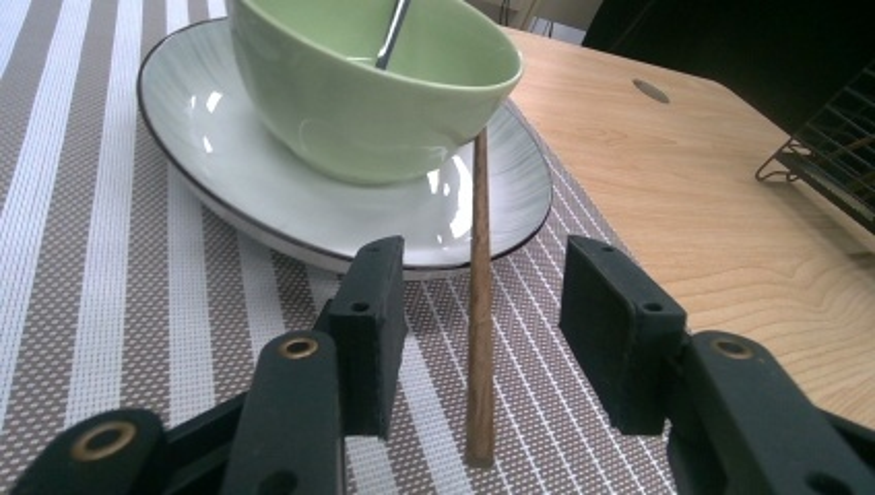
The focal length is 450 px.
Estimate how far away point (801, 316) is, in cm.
28.2
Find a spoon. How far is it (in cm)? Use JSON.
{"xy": [384, 54], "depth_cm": 21.2}
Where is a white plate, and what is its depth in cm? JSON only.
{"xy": [314, 215], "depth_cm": 18.1}
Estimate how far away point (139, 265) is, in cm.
14.7
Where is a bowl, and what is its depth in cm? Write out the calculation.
Pixel: (374, 124)
Edges: (248, 91), (510, 91)
Span in pixels = 510 - 248 = 262 px
Actual span ≈ 9.8 cm
Distance from the camera = focal length * actual span / span in pixels = 450 * 9.8 / 262 = 16.8 cm
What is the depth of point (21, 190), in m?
0.15
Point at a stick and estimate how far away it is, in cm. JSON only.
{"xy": [481, 397], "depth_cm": 11.4}
